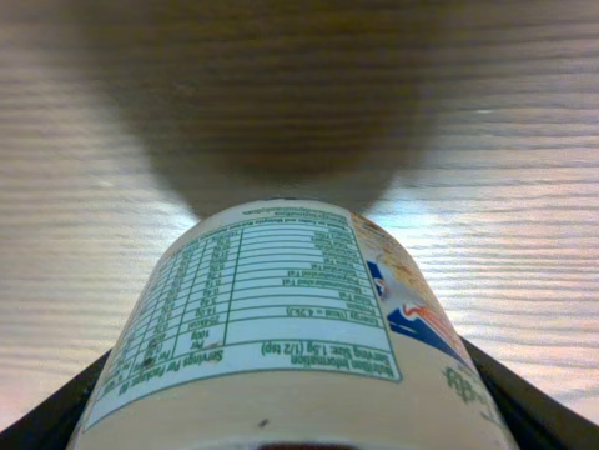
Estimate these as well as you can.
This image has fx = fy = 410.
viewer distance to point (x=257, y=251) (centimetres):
7
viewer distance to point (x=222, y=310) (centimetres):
6
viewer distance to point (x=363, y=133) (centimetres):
11
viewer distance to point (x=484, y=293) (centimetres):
14
